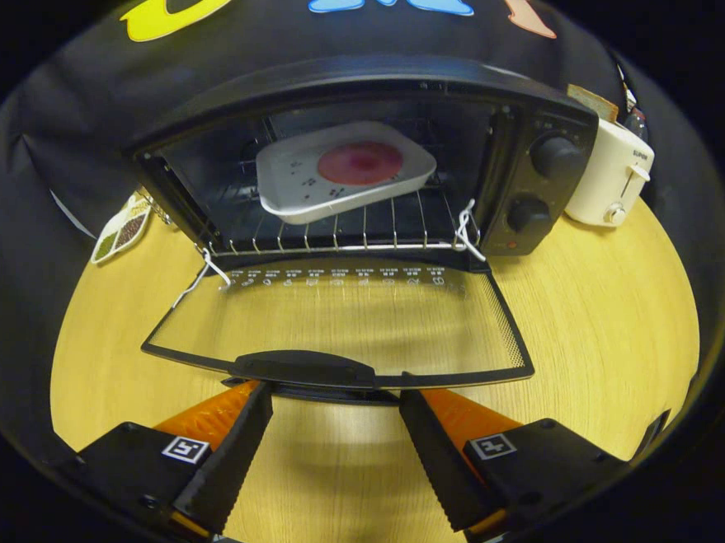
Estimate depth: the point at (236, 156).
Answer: ~25.6 cm
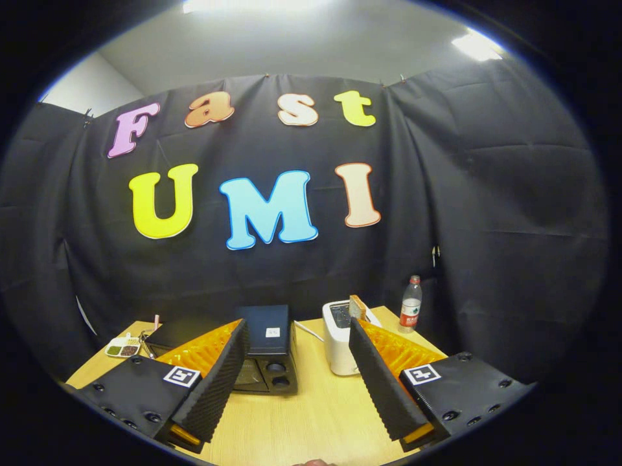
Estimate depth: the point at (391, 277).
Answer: ~92.2 cm
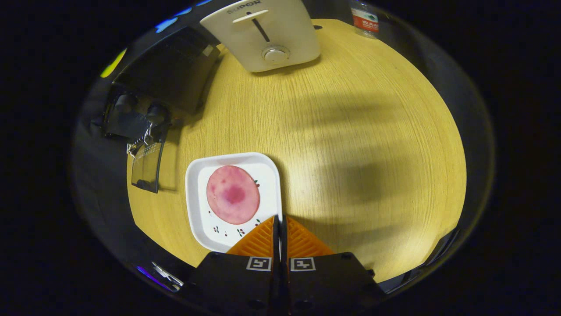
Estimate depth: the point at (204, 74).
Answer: ~19.9 cm
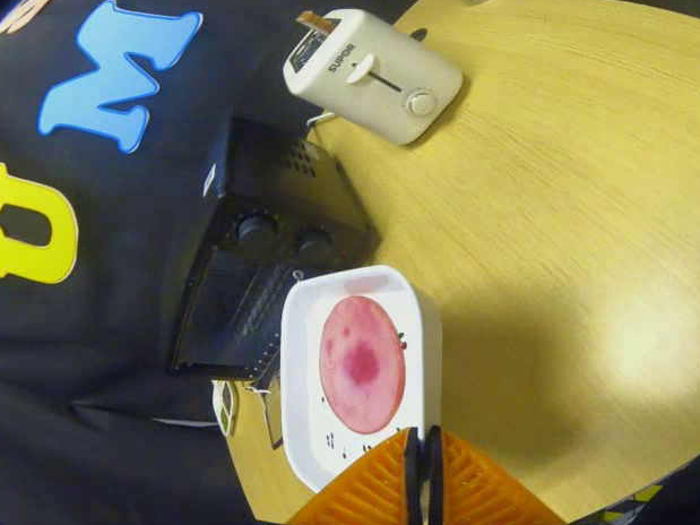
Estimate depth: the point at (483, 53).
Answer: ~39.4 cm
